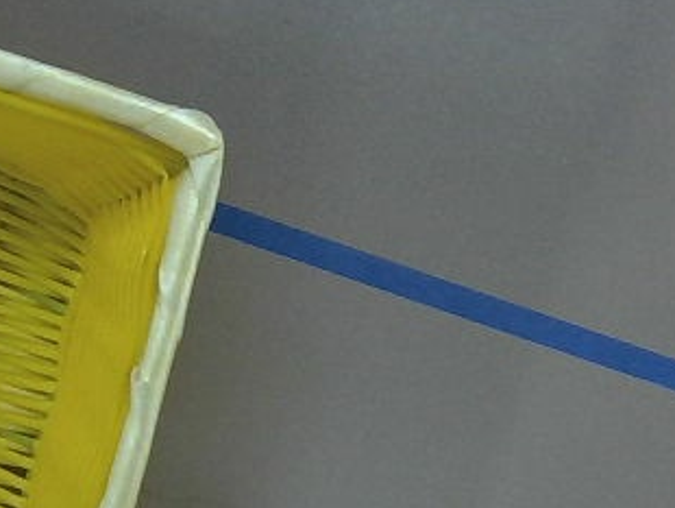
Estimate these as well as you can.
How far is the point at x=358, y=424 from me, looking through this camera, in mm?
334 mm
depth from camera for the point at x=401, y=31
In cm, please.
33.9 cm
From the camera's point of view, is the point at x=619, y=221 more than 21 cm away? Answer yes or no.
Yes
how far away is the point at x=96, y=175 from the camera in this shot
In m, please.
0.288 m
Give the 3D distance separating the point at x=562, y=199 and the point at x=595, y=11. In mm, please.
64 mm
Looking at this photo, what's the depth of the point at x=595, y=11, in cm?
34.3 cm
